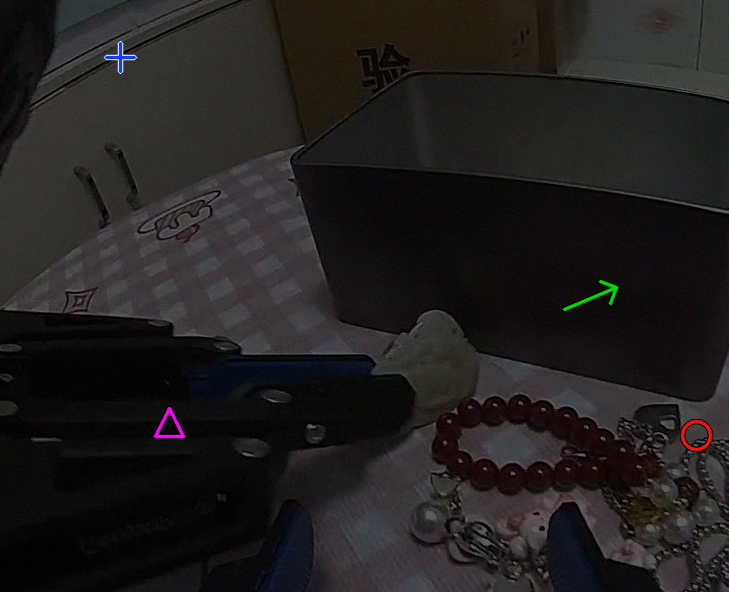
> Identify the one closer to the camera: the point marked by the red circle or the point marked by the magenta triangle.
The point marked by the magenta triangle
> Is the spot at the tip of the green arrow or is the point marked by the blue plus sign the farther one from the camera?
The point marked by the blue plus sign
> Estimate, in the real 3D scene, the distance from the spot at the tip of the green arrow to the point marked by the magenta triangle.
11.8 centimetres
